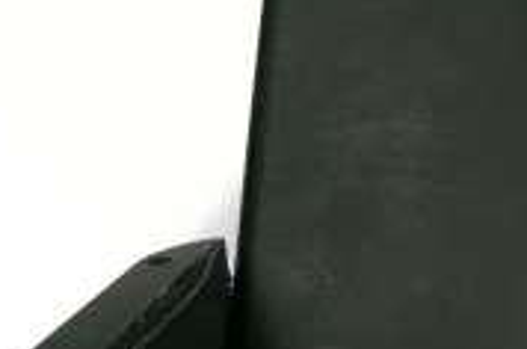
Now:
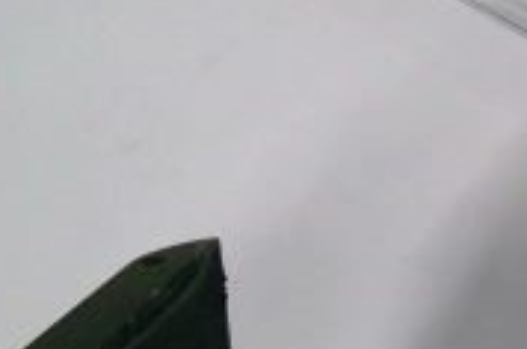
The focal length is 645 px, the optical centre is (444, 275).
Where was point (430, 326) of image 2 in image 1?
hidden
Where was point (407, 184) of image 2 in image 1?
hidden
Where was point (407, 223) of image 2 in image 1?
hidden
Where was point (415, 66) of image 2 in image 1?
out of view
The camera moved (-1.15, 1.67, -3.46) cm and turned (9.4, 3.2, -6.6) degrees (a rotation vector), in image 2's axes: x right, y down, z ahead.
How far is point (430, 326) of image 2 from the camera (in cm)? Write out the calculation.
Same point in image 1: hidden, so can't triangulate
Depth by eye ≈ 24.6 cm
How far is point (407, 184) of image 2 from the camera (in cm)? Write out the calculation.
Same point in image 1: hidden, so can't triangulate
Depth by eye ≈ 27.6 cm
